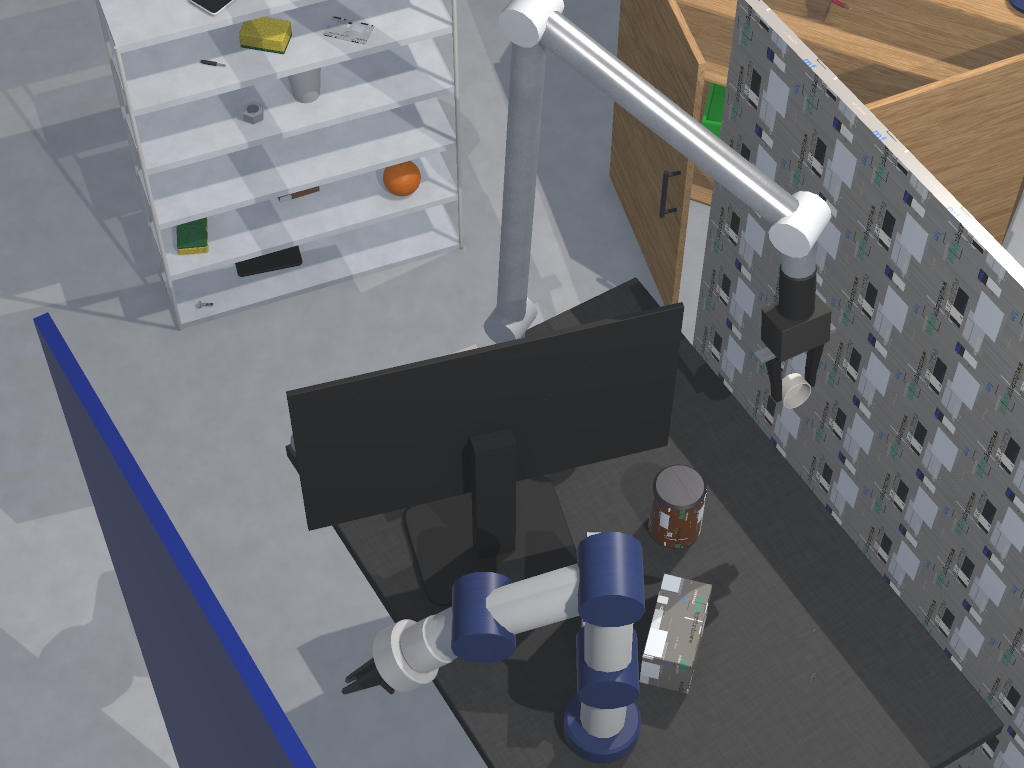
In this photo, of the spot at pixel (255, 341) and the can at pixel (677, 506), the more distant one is the spot at pixel (255, 341).
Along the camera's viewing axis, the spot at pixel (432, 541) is 272 cm out.
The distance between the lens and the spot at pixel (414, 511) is 275 cm.
